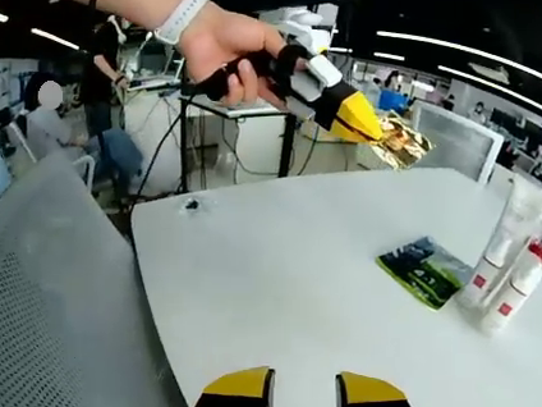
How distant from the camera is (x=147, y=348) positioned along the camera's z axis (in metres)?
0.209

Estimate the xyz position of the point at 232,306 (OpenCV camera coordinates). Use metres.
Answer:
(-0.041, 0.102, 0.258)

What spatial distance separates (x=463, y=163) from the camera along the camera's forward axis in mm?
987

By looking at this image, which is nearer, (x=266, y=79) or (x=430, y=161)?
(x=266, y=79)

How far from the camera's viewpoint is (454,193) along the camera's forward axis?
66.6 cm

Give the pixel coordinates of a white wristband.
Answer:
(187, 17)

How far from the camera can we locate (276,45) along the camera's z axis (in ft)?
0.774

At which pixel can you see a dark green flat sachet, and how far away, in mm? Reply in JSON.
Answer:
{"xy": [427, 273], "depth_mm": 323}

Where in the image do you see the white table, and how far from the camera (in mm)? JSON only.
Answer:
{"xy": [302, 310], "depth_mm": 261}

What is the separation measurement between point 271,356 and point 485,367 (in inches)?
9.44

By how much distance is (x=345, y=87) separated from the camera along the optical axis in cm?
22.8

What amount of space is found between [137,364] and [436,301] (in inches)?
13.35

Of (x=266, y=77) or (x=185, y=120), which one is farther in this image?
(x=185, y=120)

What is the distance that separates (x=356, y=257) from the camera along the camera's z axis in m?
0.348

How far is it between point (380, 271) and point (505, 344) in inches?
8.15

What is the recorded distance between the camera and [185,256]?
1.052ft

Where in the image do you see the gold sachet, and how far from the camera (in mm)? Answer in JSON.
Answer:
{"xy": [400, 141], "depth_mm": 231}

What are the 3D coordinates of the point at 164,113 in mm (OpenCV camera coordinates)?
(-661, -570, 1518)

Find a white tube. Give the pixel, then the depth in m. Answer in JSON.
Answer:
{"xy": [503, 246], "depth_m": 0.221}

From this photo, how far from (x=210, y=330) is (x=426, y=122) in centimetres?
121.1

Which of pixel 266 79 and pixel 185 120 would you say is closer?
pixel 266 79

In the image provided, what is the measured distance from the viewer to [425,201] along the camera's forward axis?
1.846 ft

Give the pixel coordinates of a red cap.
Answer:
[541, 254]
